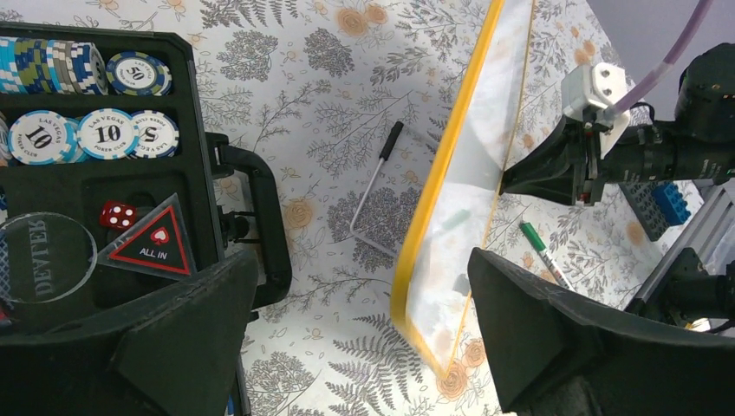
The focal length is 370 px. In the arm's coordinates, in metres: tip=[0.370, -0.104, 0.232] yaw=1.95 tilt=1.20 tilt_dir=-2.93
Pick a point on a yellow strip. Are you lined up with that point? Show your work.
Yellow strip: pixel (430, 194)
Going straight down, the gripper lands at: (278, 294)
Offset right in the picture ≈ 0.024 m
Offset up in the picture ≈ 0.026 m
Picture right, in the arm's axes = (cos(yaw), sin(yaw)) = (cos(1.95), sin(1.95)) = (-0.370, 0.929)
Picture up, in the arm's axes = (-sin(yaw), cos(yaw)) = (-0.929, -0.370)
Move = offset right * picture right + offset up * picture up = 0.024 * (-0.370, 0.929) + 0.026 * (-0.929, -0.370) = (-0.033, 0.013) m
Goal = tip + move = (0.370, -0.104) + (-0.033, 0.013) = (0.337, -0.091) m
Length of the move = sqrt((-0.033)^2 + 0.013^2) = 0.035 m
Lined up (within 0.02 m)? 0.035 >= 0.02, so no
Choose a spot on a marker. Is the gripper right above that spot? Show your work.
Marker: pixel (527, 227)
Going straight down, the gripper lands at: (278, 294)
Offset right in the picture ≈ 0.316 m
Offset up in the picture ≈ 0.095 m
Picture right, in the arm's axes = (cos(yaw), sin(yaw)) = (cos(1.95), sin(1.95)) = (-0.370, 0.929)
Picture up, in the arm's axes = (-sin(yaw), cos(yaw)) = (-0.929, -0.370)
Move = offset right * picture right + offset up * picture up = 0.316 * (-0.370, 0.929) + 0.095 * (-0.929, -0.370) = (-0.205, 0.258) m
Goal = tip + move = (0.370, -0.104) + (-0.205, 0.258) = (0.165, 0.154) m
Length of the move = sqrt((-0.205)^2 + 0.258^2) = 0.330 m
Lined up (within 0.02 m)? 0.330 >= 0.02, so no
